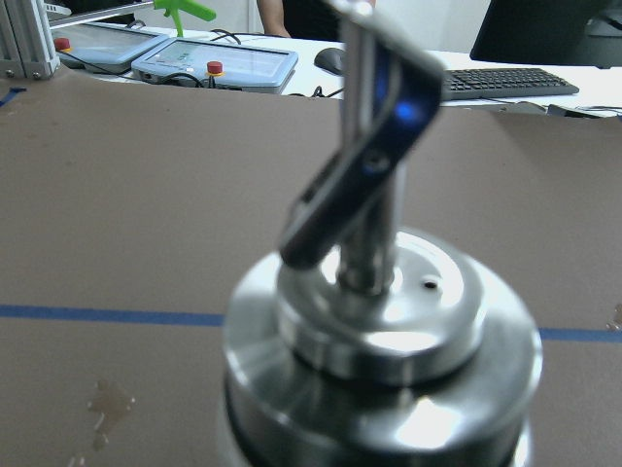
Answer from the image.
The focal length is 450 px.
**Which is farther from the spot the photo was taken from, point (101, 89) or point (393, 198)?**
point (101, 89)

**Please tell me whether point (578, 93) or point (559, 348) is farther from the camera.**
point (578, 93)

**Where along the depth axis is point (111, 219), counting from the camera? (in cm) Roughly is fine. Spell it out.**
thirty-seven centimetres

**How far back from the lens is point (541, 279)? (in cm) Roughly is fine. Spell it out.**
thirty-five centimetres

**I'd like the distance from the camera to point (292, 267). (in cm) Roughly is fine. Spell it out.**
thirteen centimetres

**Can you measure point (393, 198) to point (541, 279)? (in cm) Roughly is fine. Spell it out.**
twenty-eight centimetres

**dist point (559, 348) to point (292, 267)? (in cm) Roughly is fine. Spell it out.**
twenty-five centimetres

